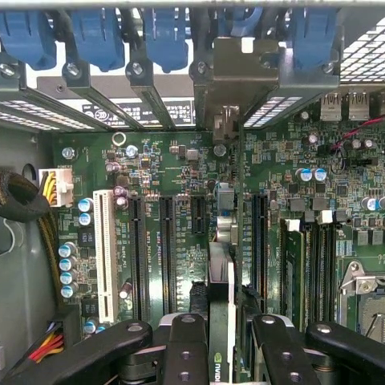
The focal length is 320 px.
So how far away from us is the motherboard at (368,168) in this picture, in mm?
The camera is 209 millimetres from the motherboard at (368,168).
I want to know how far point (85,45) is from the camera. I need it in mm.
Somewhere near 88 millimetres.
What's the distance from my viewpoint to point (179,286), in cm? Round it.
Estimated at 22 centimetres.
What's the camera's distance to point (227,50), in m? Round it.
Roughly 0.10 metres.
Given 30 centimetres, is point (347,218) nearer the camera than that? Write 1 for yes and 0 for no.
1
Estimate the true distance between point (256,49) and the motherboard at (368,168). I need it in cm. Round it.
Close to 15 centimetres.
